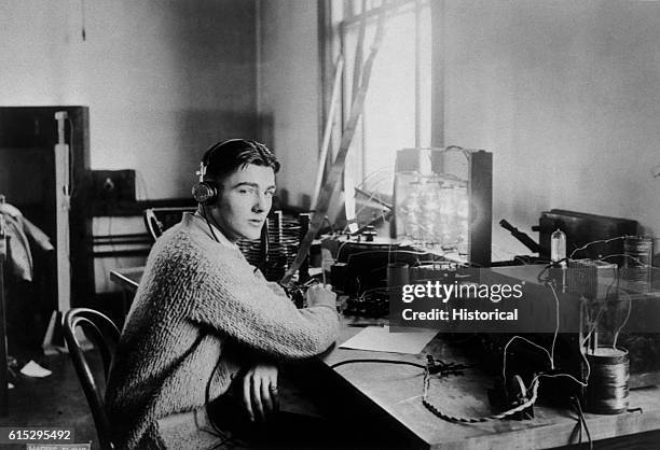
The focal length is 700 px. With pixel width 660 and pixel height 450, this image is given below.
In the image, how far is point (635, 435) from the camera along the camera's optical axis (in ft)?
4.36

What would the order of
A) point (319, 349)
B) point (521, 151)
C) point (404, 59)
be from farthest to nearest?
point (404, 59), point (521, 151), point (319, 349)

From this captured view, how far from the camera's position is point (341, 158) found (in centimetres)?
271

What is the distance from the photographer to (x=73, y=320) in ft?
5.05

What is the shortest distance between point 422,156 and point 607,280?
142 cm

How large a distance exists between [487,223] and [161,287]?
1.00 meters

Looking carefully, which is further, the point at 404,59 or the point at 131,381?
the point at 404,59

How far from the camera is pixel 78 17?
451 cm

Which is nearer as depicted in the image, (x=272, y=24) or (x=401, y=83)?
(x=401, y=83)

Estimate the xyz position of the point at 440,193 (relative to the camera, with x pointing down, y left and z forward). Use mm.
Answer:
(-109, -377, 2400)

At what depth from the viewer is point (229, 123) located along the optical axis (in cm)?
489

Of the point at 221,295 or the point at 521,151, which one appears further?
the point at 521,151

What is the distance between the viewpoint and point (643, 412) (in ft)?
4.30

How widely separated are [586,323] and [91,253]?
3785mm

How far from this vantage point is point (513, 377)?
53.2 inches

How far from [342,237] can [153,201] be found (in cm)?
259

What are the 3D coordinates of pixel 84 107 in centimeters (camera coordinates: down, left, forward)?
(-74, 153, 439)

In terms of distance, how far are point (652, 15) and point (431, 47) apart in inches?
41.7

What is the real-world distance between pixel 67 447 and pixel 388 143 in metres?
2.15

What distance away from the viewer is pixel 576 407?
1.31 m

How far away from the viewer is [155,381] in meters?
1.46

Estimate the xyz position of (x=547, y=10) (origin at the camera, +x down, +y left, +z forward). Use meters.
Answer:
(-0.65, -0.66, 2.14)

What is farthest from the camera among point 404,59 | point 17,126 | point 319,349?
point 17,126
